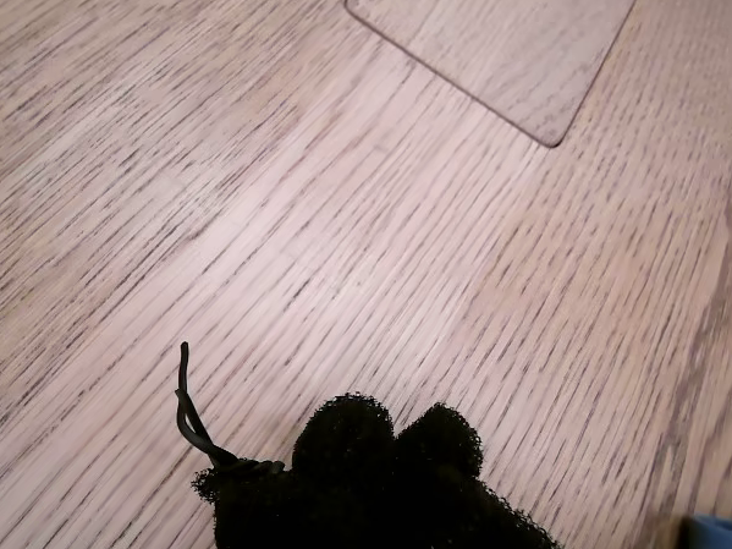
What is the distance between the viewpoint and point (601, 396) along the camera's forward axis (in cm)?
13.9

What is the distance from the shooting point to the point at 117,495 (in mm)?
92

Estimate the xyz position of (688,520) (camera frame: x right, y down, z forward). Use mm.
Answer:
(92, 70, 117)

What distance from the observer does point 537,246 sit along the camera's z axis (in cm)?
13.4

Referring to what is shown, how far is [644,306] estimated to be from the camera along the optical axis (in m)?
0.15

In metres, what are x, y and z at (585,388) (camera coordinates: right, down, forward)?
(0.071, 0.036, 0.134)

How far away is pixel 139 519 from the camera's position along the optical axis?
92mm

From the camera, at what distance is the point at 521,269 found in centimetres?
13.0

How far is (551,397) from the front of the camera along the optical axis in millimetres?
121

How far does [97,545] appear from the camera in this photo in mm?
89

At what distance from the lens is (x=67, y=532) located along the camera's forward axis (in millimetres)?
89
